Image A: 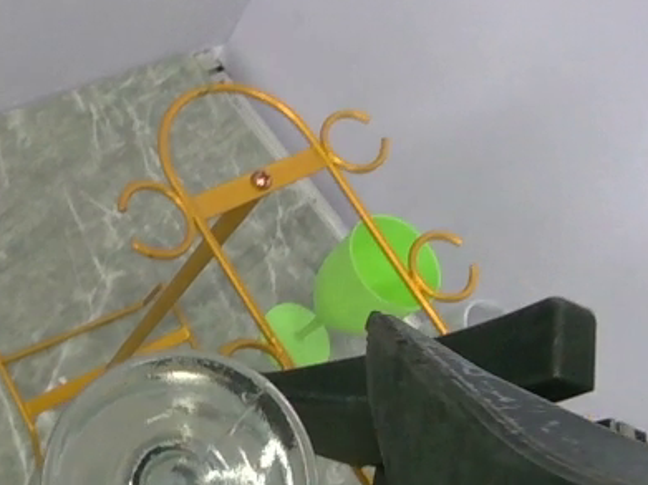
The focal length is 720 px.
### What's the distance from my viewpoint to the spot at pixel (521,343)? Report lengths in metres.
0.173

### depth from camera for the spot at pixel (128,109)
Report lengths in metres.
0.727

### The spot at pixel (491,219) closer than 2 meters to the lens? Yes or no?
Yes.

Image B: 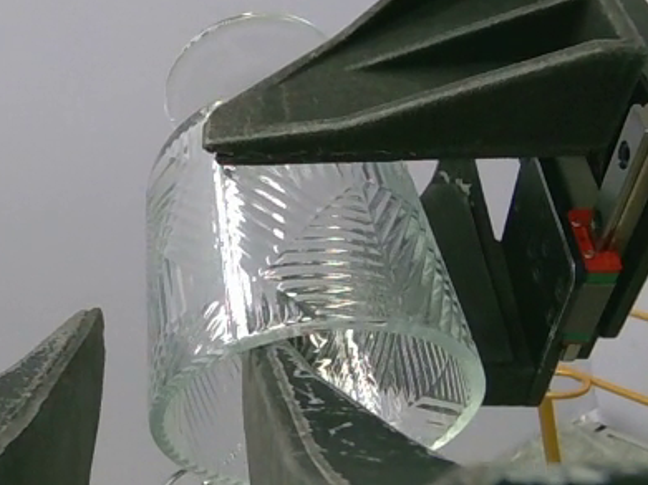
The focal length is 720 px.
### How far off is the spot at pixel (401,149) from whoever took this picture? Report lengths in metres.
0.148

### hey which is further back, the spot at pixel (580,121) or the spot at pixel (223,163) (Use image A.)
spot at pixel (223,163)

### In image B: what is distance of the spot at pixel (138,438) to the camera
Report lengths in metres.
0.670

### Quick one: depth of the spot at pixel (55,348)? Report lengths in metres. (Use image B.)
0.111

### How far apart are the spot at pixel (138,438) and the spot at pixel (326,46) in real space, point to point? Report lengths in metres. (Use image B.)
0.586

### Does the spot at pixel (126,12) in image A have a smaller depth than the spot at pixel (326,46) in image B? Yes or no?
No.

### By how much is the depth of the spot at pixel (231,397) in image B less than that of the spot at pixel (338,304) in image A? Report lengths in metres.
0.425

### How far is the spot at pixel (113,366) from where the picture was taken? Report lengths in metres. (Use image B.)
0.650

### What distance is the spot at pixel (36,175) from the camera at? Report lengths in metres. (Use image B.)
0.590

